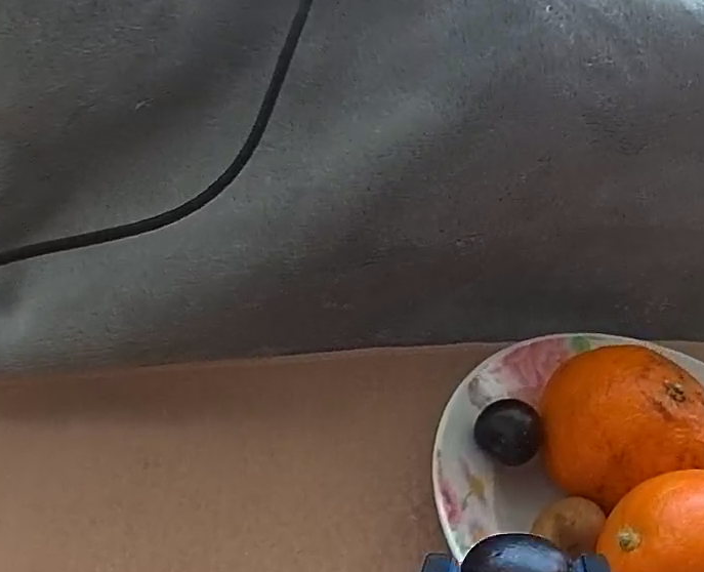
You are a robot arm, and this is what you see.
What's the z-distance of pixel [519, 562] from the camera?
10.7 centimetres.
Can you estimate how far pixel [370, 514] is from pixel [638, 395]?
Close to 10.7 centimetres.
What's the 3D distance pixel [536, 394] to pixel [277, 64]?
The distance is about 16.8 centimetres.
